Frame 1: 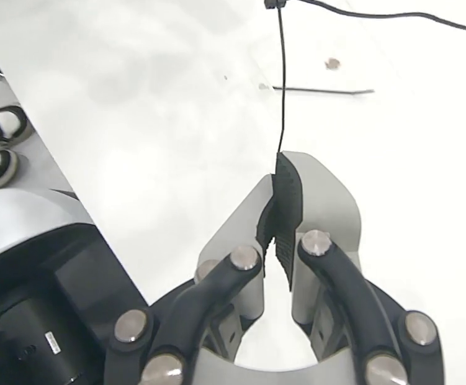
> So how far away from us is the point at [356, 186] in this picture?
Around 0.243 meters
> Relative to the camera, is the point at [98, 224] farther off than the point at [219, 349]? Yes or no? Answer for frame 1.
Yes
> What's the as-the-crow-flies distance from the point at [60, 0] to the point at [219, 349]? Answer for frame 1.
Around 0.328 meters
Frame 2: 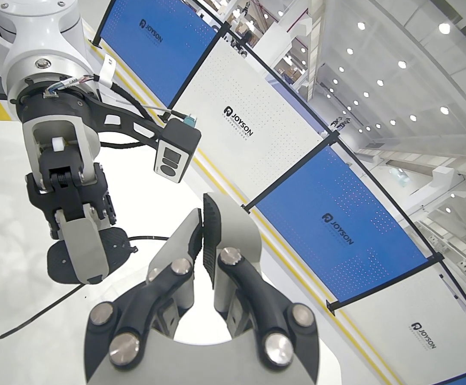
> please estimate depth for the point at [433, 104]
Around 3.206 meters
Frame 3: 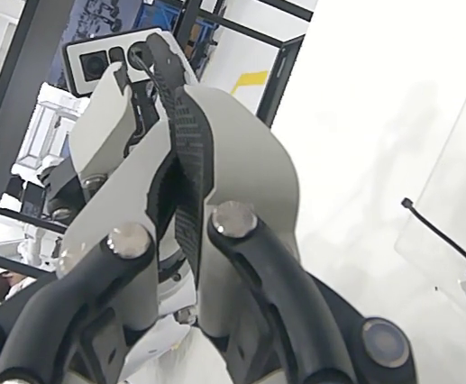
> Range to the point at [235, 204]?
Around 0.088 meters
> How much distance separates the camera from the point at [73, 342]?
Around 0.072 meters
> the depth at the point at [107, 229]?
Around 0.091 meters
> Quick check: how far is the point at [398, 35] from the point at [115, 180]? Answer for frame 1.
Around 0.280 meters
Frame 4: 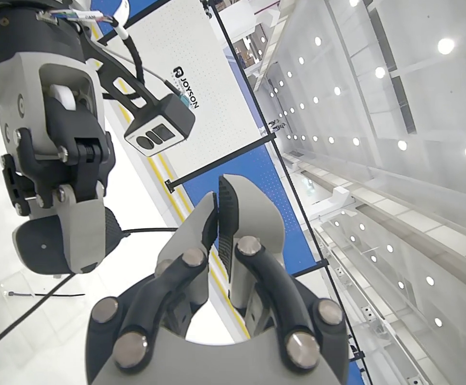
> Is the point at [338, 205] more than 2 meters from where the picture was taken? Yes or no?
Yes
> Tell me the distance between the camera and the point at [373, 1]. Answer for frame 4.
Around 2.302 meters
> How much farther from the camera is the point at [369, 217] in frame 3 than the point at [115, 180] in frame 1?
0.107 meters
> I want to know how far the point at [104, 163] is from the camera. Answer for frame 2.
Around 0.443 meters
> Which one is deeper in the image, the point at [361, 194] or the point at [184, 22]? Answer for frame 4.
The point at [361, 194]
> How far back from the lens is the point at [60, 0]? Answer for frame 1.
Around 0.278 meters
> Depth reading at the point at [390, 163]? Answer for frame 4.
Around 3.562 meters
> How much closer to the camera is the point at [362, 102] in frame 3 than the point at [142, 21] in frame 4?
0.673 meters
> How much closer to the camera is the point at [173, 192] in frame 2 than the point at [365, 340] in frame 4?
4.212 meters
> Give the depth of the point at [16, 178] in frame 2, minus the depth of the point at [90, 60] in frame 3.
0.039 meters
